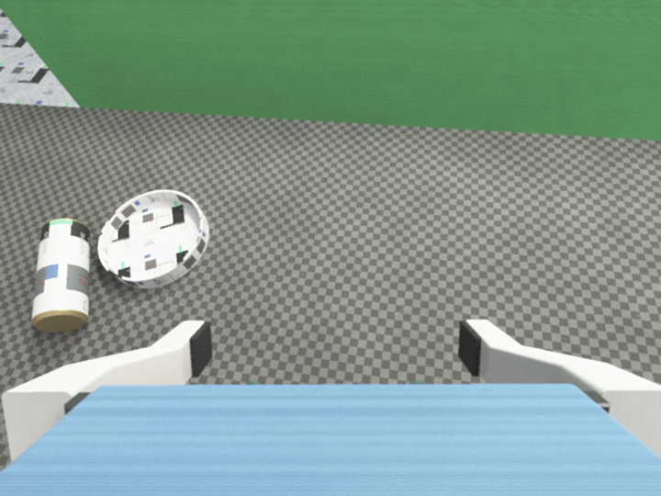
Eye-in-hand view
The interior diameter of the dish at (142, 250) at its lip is 130 mm.
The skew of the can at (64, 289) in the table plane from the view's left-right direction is 74°.
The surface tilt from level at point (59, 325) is 90°.
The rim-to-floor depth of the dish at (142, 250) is 21 mm.
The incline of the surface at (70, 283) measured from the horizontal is 51°.
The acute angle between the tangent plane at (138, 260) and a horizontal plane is 0°.
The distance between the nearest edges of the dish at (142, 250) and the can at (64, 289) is 14 mm.
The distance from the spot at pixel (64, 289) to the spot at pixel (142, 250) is 99 mm.
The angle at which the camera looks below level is 60°.
